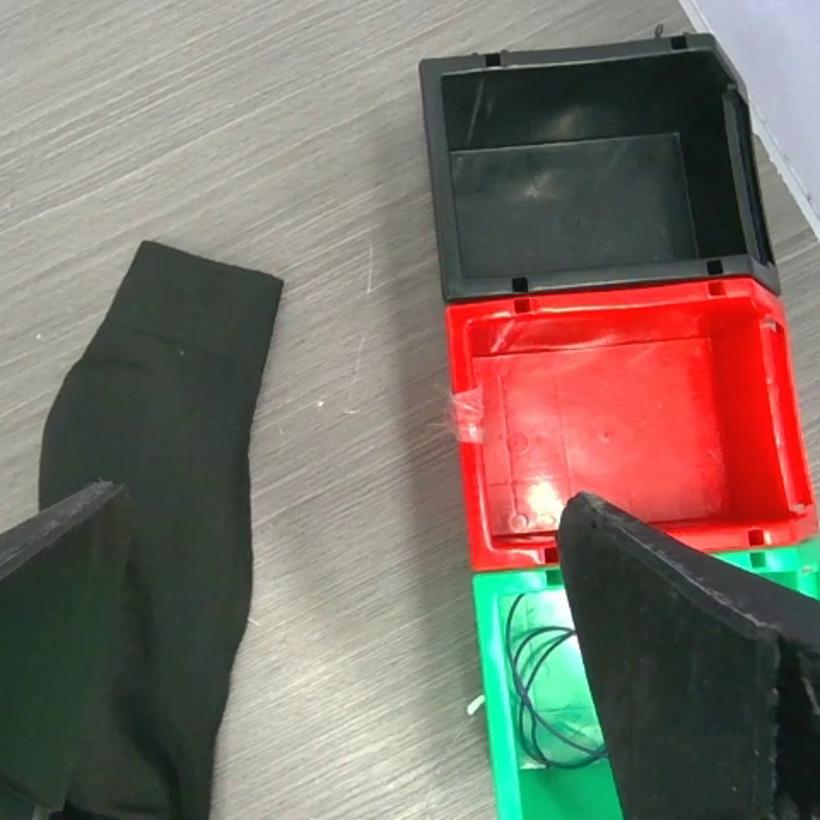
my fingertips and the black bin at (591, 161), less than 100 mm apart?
No.
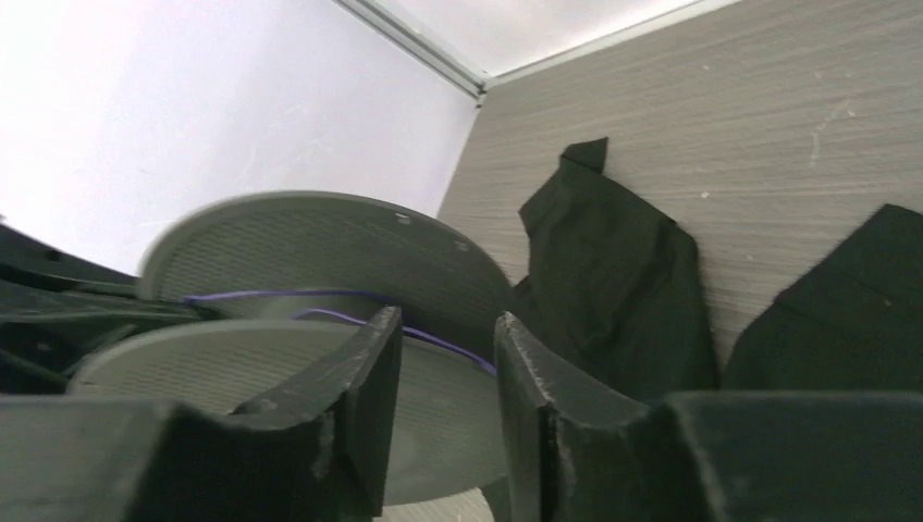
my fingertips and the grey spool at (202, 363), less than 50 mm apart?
No.
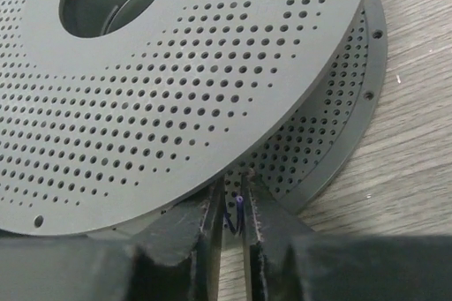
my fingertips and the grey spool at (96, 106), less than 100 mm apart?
Yes.
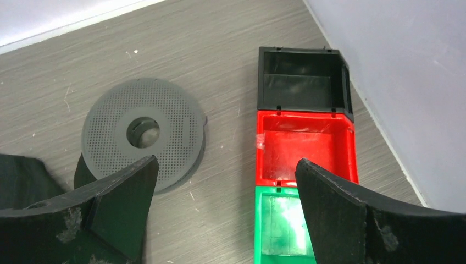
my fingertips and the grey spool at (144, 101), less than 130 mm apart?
No.
